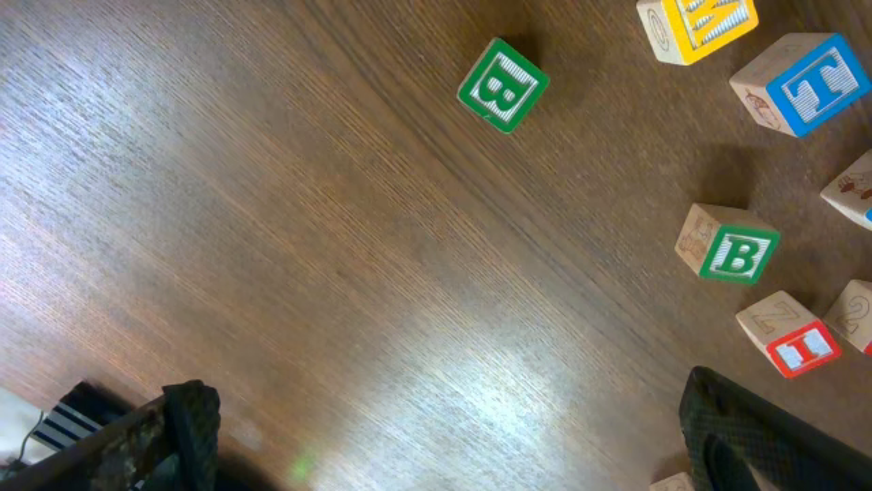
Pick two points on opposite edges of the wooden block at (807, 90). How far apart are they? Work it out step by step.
Actual span ~ 4.0 cm
Edge pixels: (775, 44), (827, 119)
Span in pixels = sqrt((827 - 775)**2 + (119 - 44)**2) = 91 px
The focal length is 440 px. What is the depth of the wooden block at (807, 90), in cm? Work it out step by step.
Distance = focal length * actual span / span in pixels = 440 * 4.0 / 91 = 19.3 cm
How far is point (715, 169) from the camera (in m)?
0.23
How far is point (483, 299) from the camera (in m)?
0.28
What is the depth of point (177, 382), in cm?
32.9
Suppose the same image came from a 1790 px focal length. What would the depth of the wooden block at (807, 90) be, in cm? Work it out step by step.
Distance = focal length * actual span / span in pixels = 1790 * 4.0 / 91 = 78.7 cm
